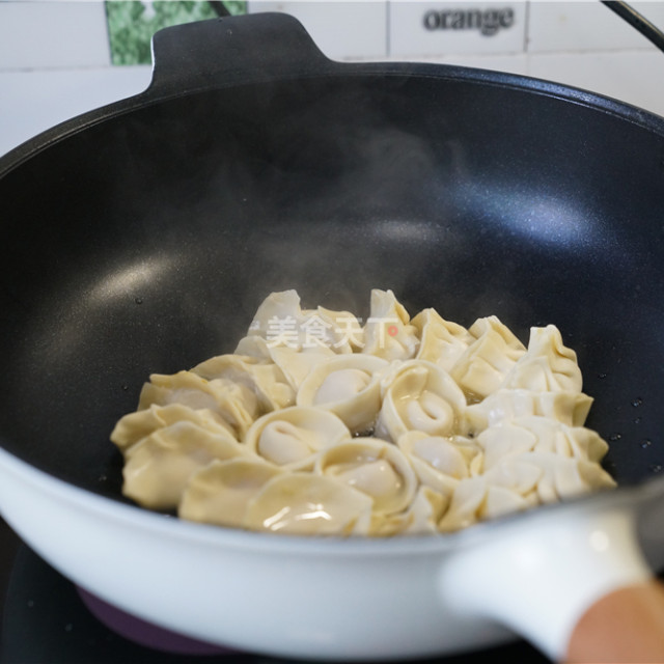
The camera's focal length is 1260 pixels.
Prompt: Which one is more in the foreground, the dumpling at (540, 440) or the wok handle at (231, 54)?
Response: the dumpling

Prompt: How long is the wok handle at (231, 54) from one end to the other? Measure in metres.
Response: 0.092 meters

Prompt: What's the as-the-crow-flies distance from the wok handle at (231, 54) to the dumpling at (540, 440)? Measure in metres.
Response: 0.295 meters

